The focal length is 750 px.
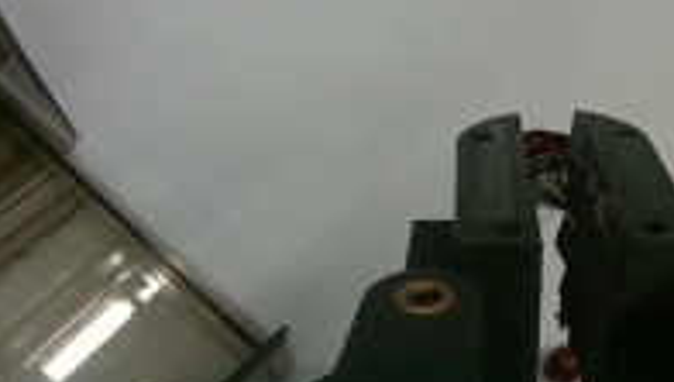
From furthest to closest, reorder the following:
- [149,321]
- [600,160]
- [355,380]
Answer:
[149,321], [600,160], [355,380]

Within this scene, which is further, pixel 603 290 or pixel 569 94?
pixel 569 94

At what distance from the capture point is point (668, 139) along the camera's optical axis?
203 mm

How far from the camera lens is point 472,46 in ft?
0.718

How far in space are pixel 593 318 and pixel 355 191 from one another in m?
0.120

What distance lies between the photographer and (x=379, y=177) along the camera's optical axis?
20.0 centimetres

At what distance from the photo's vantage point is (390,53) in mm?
218

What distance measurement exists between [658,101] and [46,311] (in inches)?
6.71

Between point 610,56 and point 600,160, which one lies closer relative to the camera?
point 600,160

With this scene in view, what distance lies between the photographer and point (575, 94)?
21.1cm

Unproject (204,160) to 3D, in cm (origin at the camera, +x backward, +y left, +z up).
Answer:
(-20.3, 3.3, 0.8)

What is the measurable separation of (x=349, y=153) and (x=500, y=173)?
11.5 centimetres

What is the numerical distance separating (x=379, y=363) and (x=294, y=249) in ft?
0.417

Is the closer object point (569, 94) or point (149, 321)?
point (149, 321)

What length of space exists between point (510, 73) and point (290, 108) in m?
0.064

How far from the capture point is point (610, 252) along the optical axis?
0.077 meters

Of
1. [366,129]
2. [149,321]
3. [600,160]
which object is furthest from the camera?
[366,129]

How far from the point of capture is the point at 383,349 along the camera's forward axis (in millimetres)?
67

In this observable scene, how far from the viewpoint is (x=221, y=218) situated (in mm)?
196

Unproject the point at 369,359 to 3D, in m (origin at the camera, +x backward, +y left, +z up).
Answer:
(-0.066, -0.003, -0.015)

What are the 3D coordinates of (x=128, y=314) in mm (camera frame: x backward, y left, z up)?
(-185, 46, -28)

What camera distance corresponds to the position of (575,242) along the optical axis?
0.089 meters
